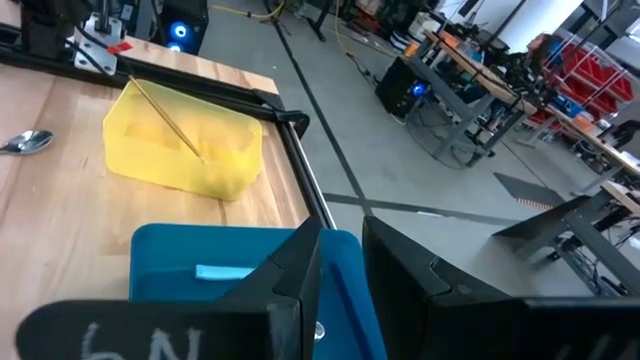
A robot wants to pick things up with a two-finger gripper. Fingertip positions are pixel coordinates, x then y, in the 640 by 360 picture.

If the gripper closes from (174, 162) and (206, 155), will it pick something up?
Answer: Yes

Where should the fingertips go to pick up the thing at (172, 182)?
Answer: [[238, 161], [265, 170]]

